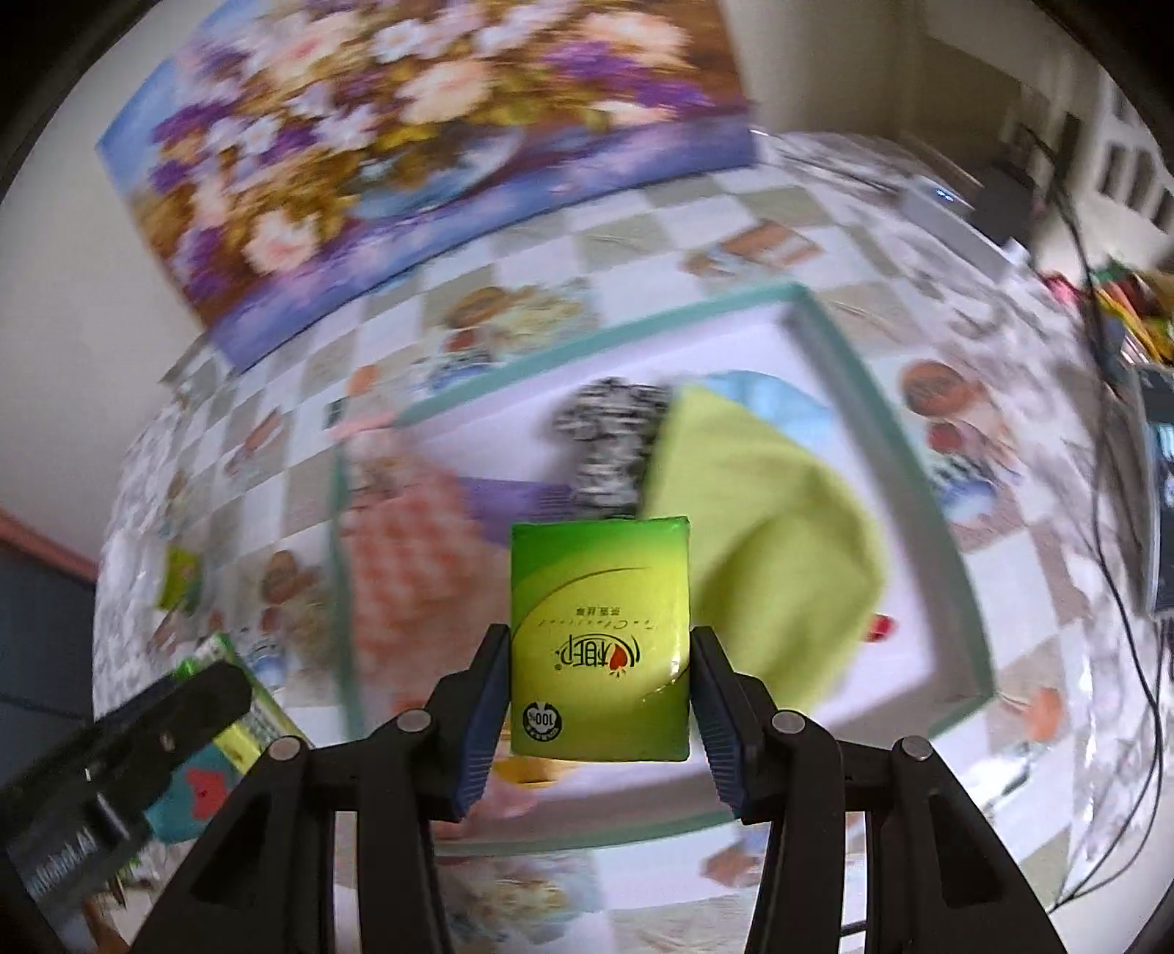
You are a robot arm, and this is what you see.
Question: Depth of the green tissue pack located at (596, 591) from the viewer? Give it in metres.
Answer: 0.111

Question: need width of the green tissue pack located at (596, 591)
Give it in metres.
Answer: 0.044

